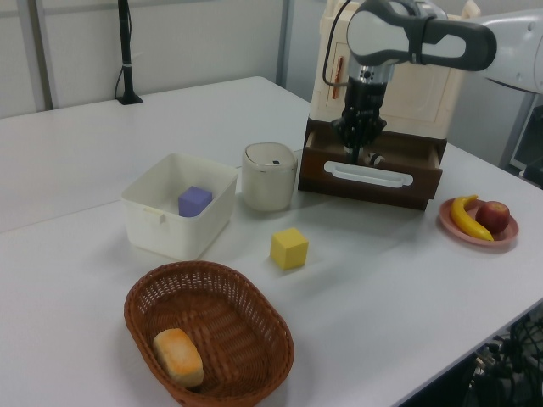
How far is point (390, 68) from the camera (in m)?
0.94
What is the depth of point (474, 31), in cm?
68.2
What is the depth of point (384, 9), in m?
0.78
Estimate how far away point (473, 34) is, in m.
0.68
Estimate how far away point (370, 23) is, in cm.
78.9
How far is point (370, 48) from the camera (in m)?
0.80
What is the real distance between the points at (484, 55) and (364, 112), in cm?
34.7
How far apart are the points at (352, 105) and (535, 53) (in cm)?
38.2
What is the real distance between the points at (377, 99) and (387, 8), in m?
0.22
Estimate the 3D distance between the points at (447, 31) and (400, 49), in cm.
7.7
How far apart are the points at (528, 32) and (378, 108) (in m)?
0.36
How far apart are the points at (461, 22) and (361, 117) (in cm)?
32.8
